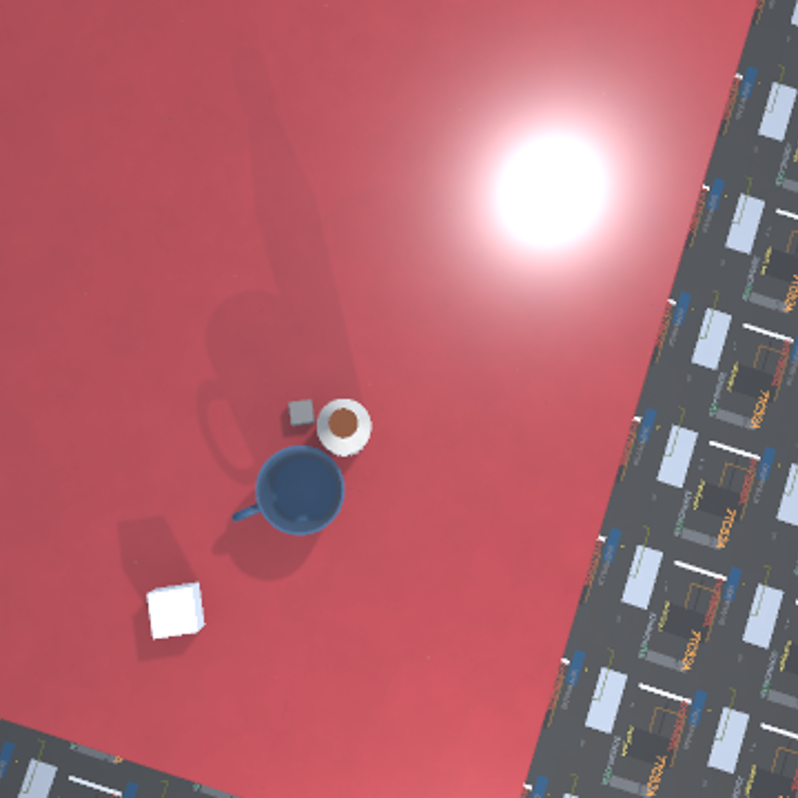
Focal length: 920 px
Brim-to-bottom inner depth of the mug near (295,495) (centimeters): 9.1 cm
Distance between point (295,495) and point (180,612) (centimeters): 18.7 cm
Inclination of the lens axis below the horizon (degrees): 84°
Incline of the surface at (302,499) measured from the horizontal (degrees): 0°
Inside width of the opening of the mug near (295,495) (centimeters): 9.1 cm
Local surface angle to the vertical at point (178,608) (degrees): 90°
